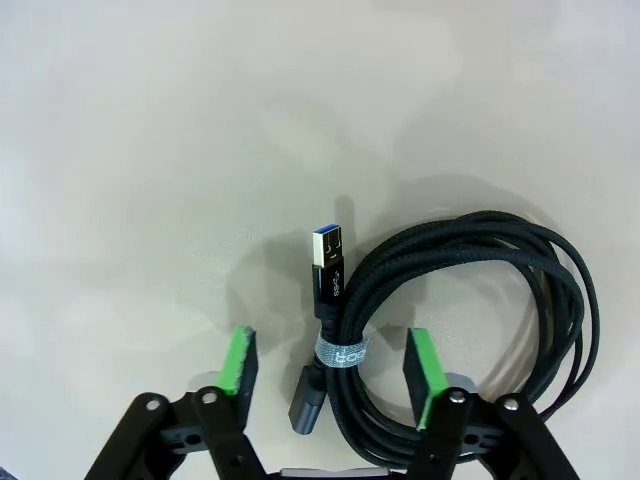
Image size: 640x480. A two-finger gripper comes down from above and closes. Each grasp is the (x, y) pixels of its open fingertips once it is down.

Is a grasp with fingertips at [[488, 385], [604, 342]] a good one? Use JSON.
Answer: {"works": false, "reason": "off_balance"}

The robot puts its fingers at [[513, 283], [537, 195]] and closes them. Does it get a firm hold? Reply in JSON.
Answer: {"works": true}

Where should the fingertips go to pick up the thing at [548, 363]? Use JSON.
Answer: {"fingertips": [[498, 281], [539, 193]]}

